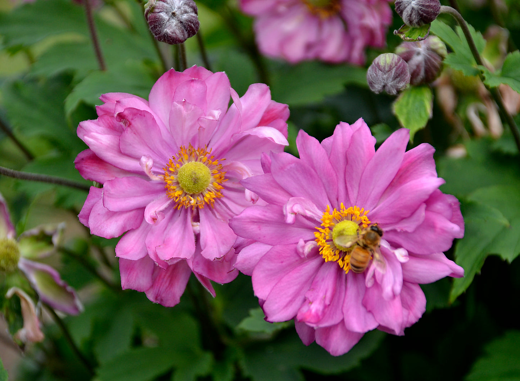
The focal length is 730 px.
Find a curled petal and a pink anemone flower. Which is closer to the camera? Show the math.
Curled petal: pixel (51, 287), depth ~ 26.2 cm
Pink anemone flower: pixel (177, 176), depth ~ 23.2 cm
Compare the depths: 23.2 < 26.2
Closer to the camera: pink anemone flower
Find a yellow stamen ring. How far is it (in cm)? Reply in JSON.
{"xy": [339, 228], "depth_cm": 21.6}
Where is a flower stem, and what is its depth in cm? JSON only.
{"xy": [69, 339], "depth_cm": 27.5}
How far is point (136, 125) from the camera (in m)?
0.214
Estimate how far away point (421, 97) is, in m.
0.225
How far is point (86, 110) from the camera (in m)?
0.284
